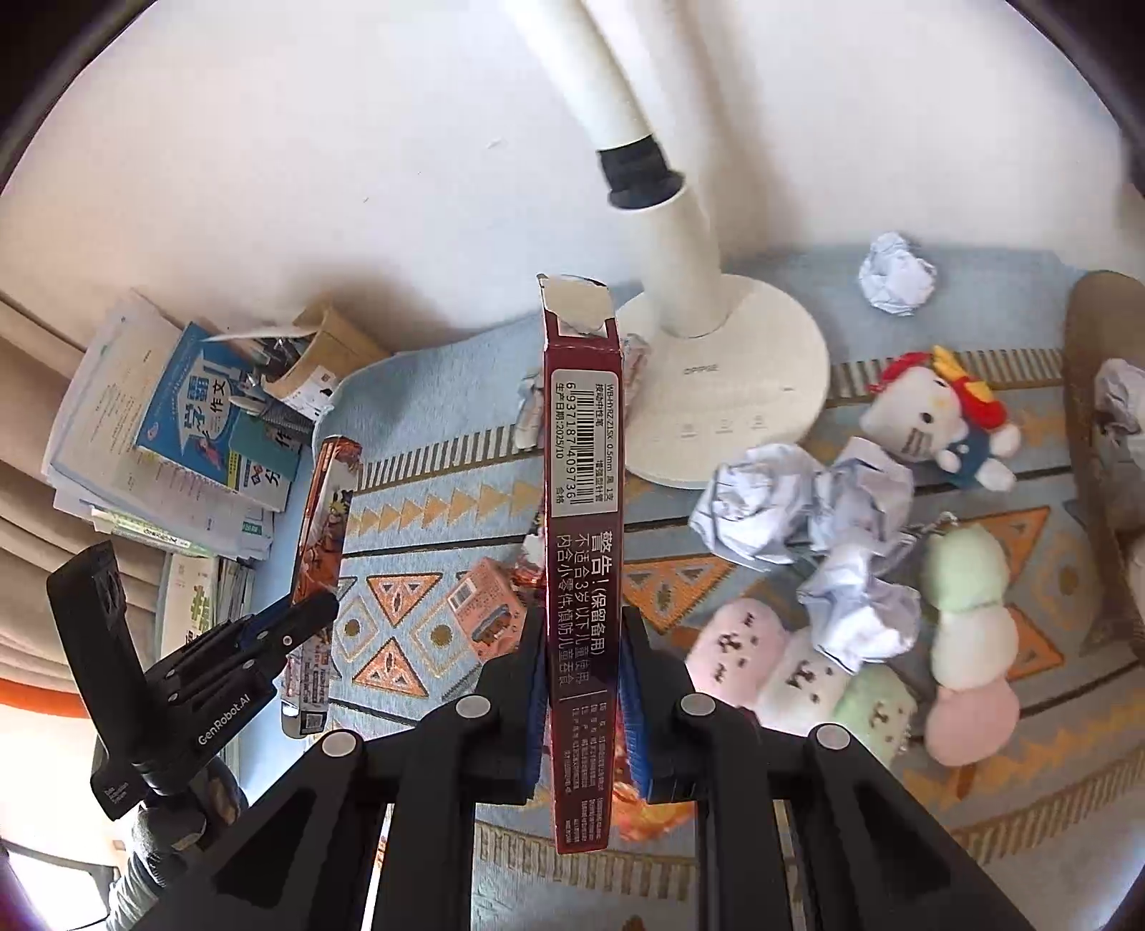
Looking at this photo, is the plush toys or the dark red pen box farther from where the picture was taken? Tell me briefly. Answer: The plush toys.
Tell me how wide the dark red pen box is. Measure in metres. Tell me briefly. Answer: It's about 0.017 meters across.
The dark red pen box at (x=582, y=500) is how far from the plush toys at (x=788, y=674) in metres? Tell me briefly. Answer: Close to 0.132 meters.
